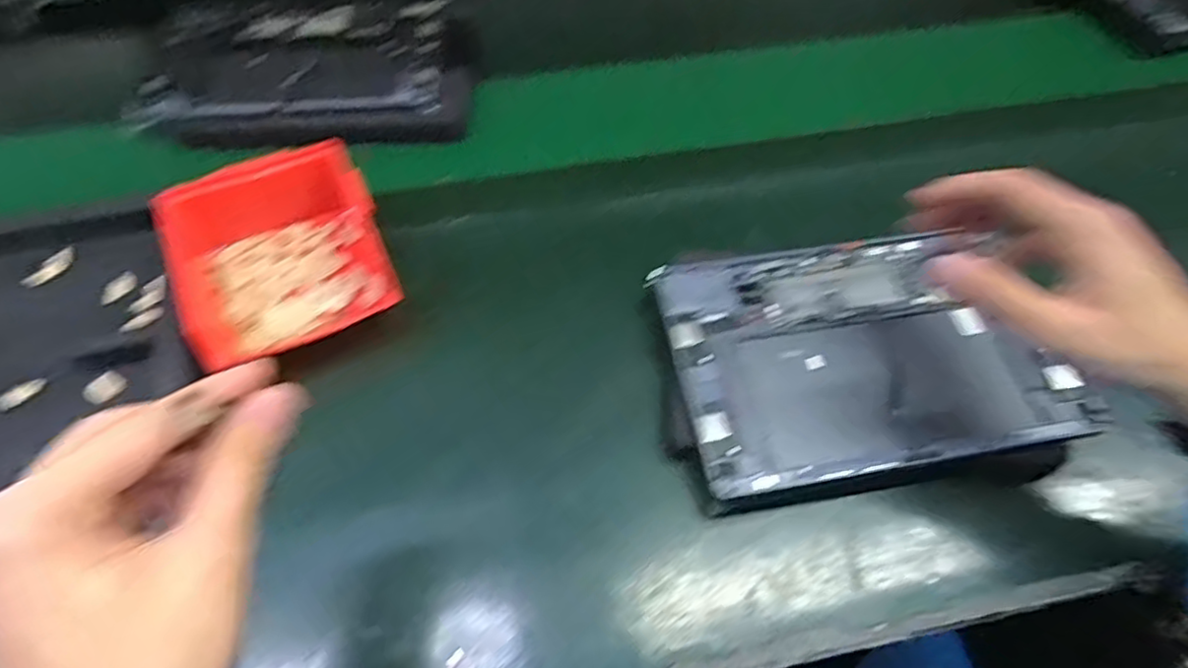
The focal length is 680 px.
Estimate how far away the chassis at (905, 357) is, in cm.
44.5
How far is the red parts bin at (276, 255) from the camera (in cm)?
48.4
